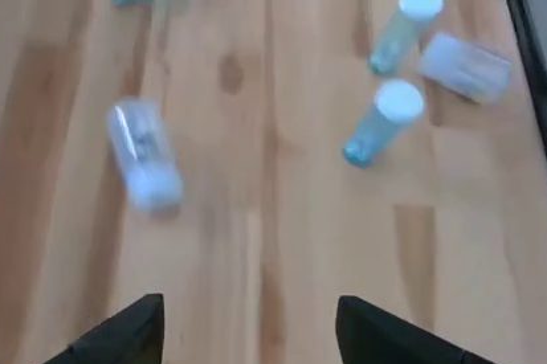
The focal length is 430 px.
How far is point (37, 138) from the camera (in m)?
0.280
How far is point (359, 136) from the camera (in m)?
0.291
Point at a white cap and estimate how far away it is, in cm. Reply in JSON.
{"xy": [397, 99], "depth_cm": 25.5}
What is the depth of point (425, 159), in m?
0.320
